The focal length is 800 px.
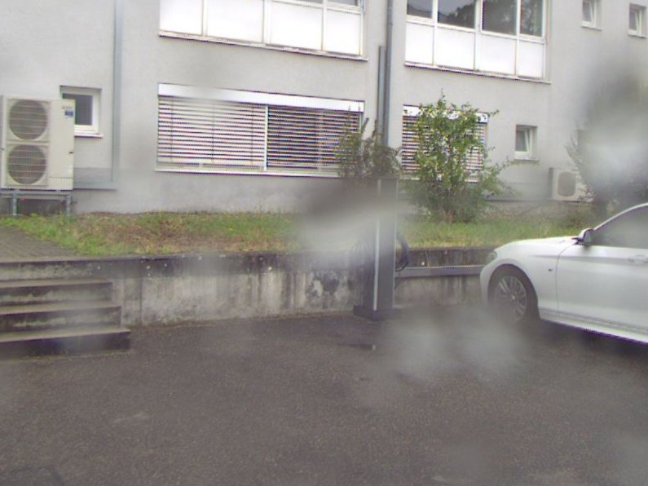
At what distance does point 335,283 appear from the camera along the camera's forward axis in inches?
349

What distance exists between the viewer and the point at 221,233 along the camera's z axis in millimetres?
9427

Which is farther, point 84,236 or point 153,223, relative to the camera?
point 153,223

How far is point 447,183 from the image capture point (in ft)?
47.6

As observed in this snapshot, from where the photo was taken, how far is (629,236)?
7250 millimetres

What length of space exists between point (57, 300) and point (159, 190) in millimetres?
6682

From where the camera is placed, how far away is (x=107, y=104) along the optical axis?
41.9ft

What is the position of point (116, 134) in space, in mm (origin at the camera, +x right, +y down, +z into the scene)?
(-3386, -1705, 12816)

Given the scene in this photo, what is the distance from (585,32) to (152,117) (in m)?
11.1

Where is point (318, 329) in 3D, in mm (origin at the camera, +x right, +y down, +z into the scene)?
(-70, 849, 8360)

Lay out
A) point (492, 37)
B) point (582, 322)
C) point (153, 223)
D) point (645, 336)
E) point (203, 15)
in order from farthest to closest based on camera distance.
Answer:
point (492, 37)
point (203, 15)
point (153, 223)
point (582, 322)
point (645, 336)

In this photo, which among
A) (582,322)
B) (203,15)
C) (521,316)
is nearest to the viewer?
(582,322)

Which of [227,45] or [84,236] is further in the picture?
[227,45]

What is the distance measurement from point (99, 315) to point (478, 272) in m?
4.11

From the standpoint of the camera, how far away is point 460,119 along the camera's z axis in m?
13.9

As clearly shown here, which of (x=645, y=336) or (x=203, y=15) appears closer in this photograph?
(x=645, y=336)

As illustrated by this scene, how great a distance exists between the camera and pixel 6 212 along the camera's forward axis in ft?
36.4

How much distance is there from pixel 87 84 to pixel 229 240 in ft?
17.5

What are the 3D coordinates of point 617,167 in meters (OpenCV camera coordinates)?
(4.97, -1.24, 13.84)

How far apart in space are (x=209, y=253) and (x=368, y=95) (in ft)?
27.4

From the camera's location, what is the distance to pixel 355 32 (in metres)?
15.6

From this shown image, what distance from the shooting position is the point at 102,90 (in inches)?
501

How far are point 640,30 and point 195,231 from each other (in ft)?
48.5
